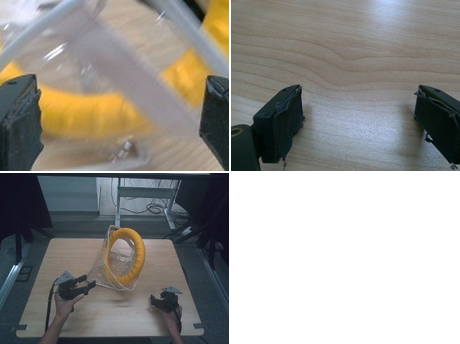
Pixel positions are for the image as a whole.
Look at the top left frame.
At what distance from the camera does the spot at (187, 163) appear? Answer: 31.4 centimetres
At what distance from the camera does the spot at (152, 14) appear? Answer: 63.7 centimetres
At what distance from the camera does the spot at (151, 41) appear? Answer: 53.0 centimetres
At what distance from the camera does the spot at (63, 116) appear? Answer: 23.3 centimetres
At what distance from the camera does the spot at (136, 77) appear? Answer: 18.2 centimetres
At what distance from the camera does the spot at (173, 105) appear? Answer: 18.4 centimetres
